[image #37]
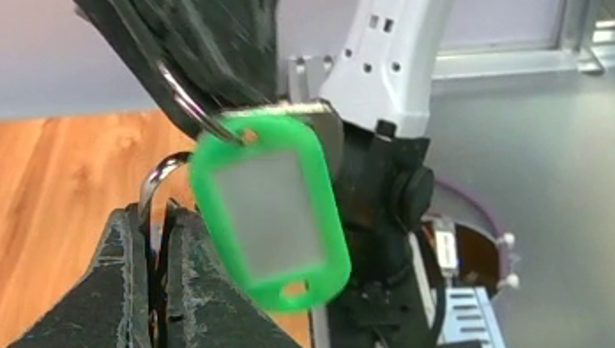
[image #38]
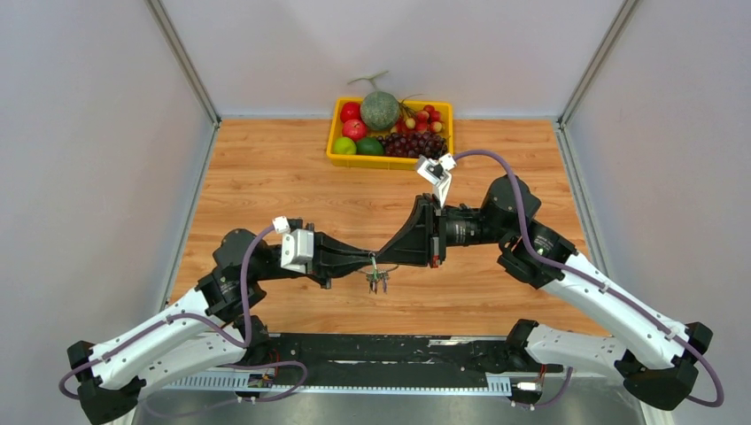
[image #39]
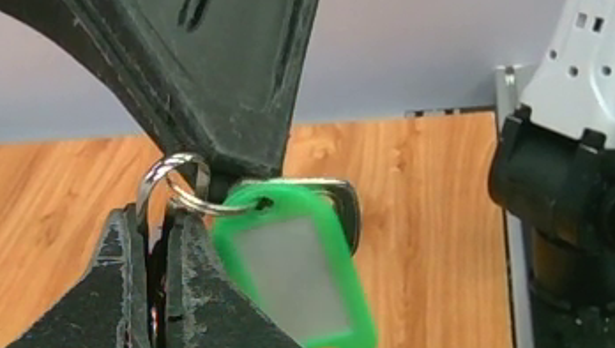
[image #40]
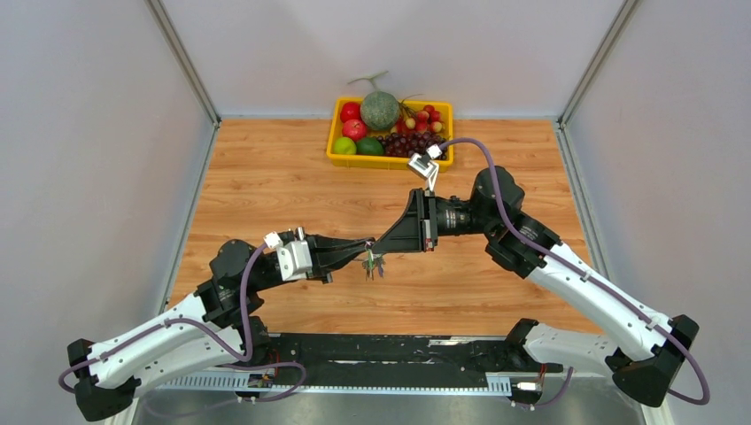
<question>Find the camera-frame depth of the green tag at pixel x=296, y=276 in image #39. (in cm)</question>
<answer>12.9 centimeters</answer>
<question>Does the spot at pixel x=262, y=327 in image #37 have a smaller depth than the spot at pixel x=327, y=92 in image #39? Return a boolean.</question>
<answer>True</answer>
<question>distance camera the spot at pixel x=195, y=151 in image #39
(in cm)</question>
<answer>13.3 centimeters</answer>
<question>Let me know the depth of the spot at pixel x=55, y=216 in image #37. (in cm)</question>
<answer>67.4 centimeters</answer>
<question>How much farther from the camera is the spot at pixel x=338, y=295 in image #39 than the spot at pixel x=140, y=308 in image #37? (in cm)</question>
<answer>3.4 centimeters</answer>
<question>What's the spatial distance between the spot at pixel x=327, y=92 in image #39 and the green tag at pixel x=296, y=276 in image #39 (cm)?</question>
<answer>75.8 centimeters</answer>
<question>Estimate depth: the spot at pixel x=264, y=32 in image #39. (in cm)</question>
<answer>15.3 centimeters</answer>
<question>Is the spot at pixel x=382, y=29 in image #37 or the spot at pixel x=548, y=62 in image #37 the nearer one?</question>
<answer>The spot at pixel x=382, y=29 in image #37</answer>
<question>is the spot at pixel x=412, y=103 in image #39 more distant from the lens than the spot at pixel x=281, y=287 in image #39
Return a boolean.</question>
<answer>True</answer>
